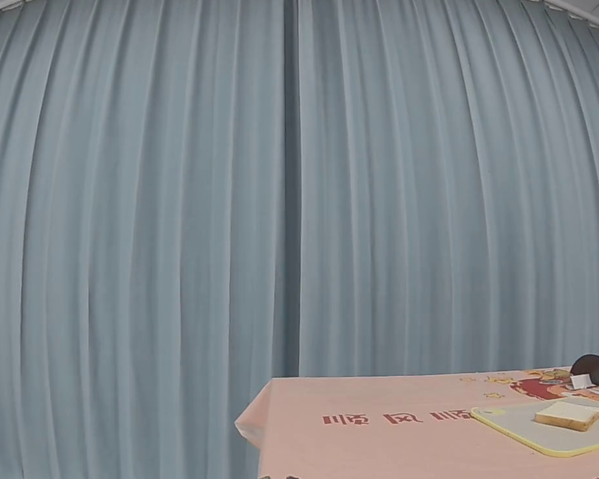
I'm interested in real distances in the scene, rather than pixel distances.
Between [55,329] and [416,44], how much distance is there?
214.3 centimetres

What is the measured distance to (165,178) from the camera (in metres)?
1.363

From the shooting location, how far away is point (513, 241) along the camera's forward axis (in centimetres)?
140.9

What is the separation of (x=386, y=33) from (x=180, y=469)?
2.206 meters

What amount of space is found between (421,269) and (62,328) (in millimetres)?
1545

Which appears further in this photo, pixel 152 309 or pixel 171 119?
pixel 171 119

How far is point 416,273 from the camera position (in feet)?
4.432

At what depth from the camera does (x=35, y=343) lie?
3.881ft

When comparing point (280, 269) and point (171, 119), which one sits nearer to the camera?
point (280, 269)

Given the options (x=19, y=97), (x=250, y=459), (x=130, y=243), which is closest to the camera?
(x=250, y=459)

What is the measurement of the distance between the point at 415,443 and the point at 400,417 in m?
0.102

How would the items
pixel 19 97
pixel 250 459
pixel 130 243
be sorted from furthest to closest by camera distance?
pixel 19 97, pixel 130 243, pixel 250 459

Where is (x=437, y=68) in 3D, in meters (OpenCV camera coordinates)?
(0.663, -0.844, 1.559)

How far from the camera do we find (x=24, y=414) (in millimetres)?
1103

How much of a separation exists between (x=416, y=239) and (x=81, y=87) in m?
1.715

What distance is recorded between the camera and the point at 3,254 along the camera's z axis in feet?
4.105

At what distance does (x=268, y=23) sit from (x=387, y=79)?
0.615m

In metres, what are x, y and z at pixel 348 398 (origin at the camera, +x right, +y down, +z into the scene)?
(0.093, 0.281, 0.559)

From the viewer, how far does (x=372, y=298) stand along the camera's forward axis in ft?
4.320

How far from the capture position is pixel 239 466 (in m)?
1.115

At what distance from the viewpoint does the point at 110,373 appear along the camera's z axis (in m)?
1.191

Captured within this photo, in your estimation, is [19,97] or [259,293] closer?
[259,293]

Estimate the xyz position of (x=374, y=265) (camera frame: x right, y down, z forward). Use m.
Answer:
(0.298, 0.099, 1.350)
